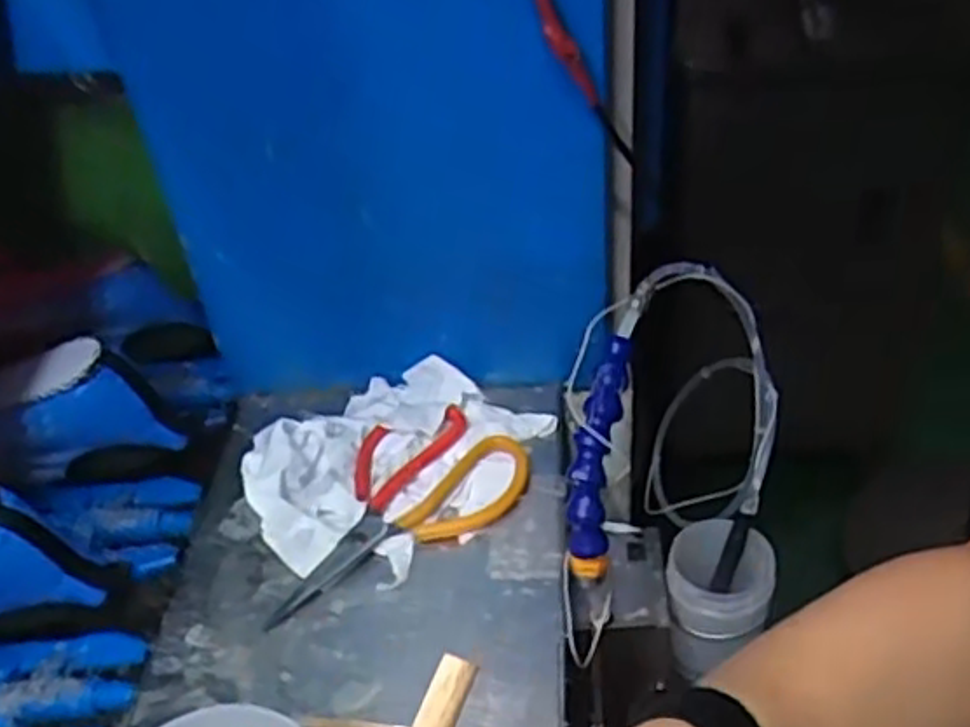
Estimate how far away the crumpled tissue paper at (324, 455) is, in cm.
65.5
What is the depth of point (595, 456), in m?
0.579
